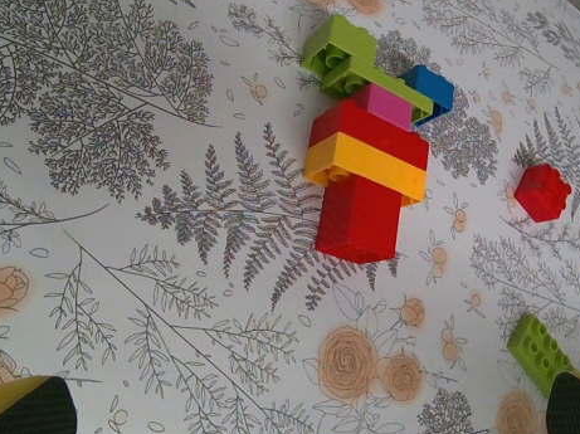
Q1. Estimate depth: the loose green brick at (540, 352). Use mm. Digits only.
A1. 338

Q2. Relative to the camera, is the spot at pixel (52, 283) farther off than the spot at pixel (456, 255)?
A2. No.

Q3. Compare the depth of the spot at pixel (530, 264) and the spot at pixel (57, 179). Which is farther?
A3. spot at pixel (530, 264)

Q4. Under 420 mm from the camera, the spot at pixel (115, 110)?
A4. Yes.

Q5. Say whether the spot at pixel (20, 44) is located less than 400 mm from the camera that shot this.
A5. Yes.

